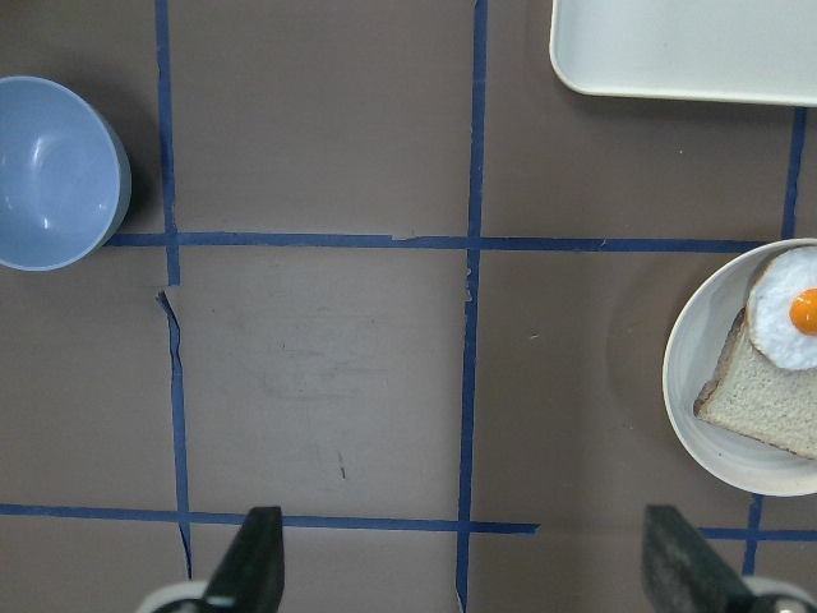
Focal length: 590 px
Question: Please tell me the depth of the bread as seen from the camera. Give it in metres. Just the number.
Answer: 0.456

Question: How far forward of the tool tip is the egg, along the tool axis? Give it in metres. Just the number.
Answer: 0.283

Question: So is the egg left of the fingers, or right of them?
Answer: right

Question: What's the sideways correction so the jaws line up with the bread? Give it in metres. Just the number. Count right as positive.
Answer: +0.255

